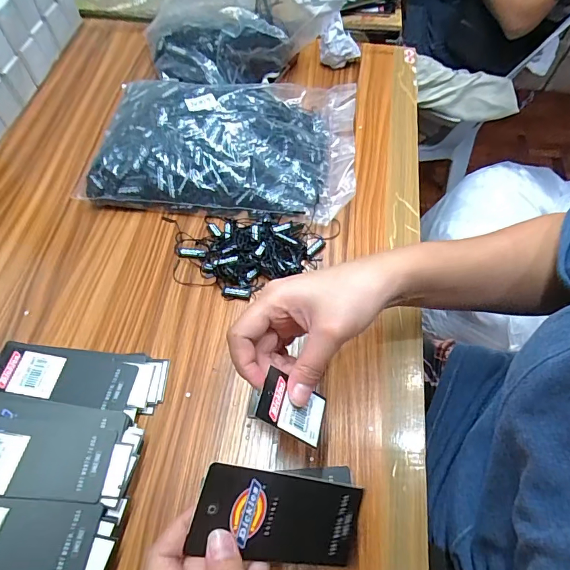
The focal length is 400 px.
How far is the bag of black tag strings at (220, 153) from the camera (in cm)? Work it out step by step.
Edge pixels: (91, 161), (355, 167)
Actual size: about 29.0 cm
Size in the image = sqrt((355 - 91)^2 + (167 - 161)^2) = 264 px
Depth = focal length * actual size / size in the image = 400 * 29.0 / 264 = 43.9 cm
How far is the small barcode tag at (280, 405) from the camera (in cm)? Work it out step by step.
Edge pixels: (261, 390), (322, 423)
Actual size: about 4.5 cm
Size in the image = sqrt((322 - 261)^2 + (423 - 390)^2) = 69 px
Depth = focal length * actual size / size in the image = 400 * 4.5 / 69 = 26.1 cm
